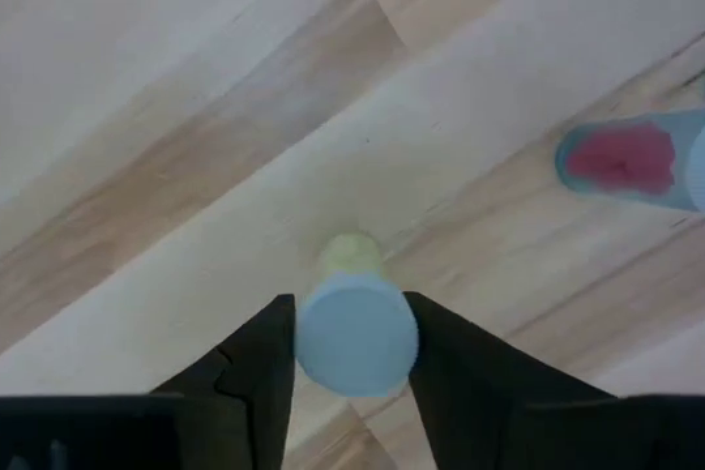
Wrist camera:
Is the white cap at (703, 175) at a distance of less than 6 cm from the tips of the gripper fingers?
nope

